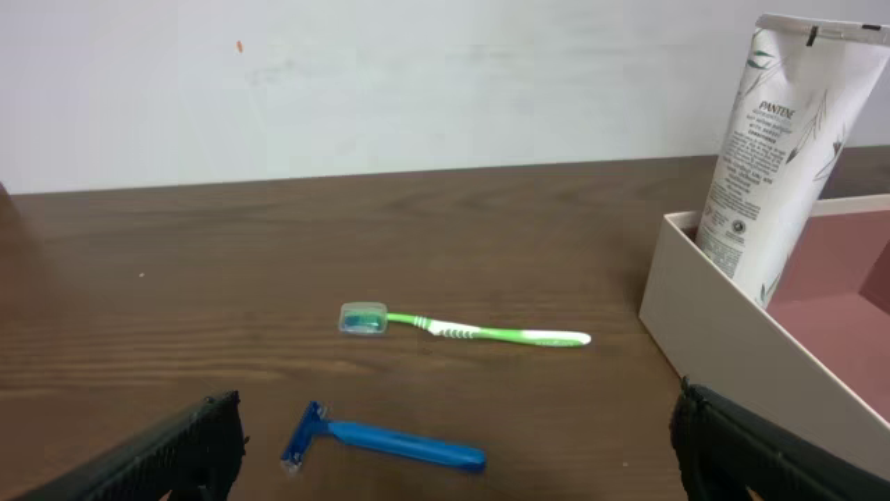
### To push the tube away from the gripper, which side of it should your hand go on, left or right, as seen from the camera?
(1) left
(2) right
(1)

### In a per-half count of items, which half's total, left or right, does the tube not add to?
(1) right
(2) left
(2)

